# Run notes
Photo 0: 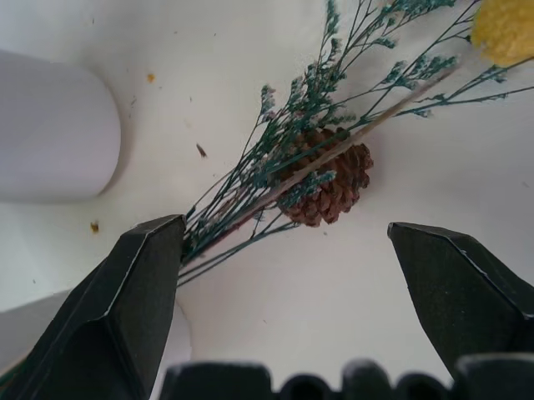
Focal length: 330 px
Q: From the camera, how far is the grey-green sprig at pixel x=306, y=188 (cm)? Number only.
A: 12.4
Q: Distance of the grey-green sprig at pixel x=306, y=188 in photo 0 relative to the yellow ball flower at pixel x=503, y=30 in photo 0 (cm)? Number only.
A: 8.4
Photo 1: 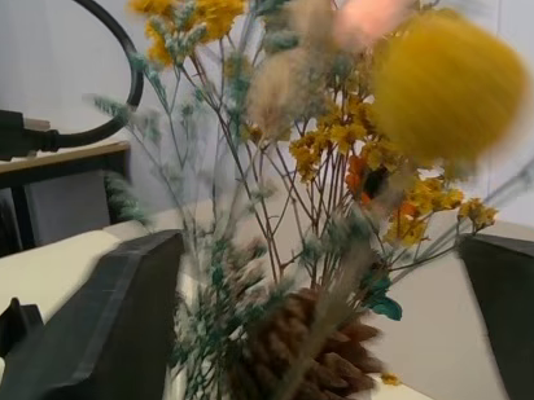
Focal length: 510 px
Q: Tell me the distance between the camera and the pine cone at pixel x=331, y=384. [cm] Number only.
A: 14.6
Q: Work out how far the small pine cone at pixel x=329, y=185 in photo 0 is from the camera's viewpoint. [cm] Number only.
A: 12.7
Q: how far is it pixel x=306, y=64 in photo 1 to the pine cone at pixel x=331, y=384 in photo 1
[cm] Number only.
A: 8.9
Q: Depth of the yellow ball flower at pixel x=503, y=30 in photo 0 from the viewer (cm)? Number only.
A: 10.9
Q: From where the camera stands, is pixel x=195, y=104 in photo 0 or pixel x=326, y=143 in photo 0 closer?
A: pixel x=326, y=143 in photo 0
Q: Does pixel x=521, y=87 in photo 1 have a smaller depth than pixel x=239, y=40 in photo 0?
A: yes
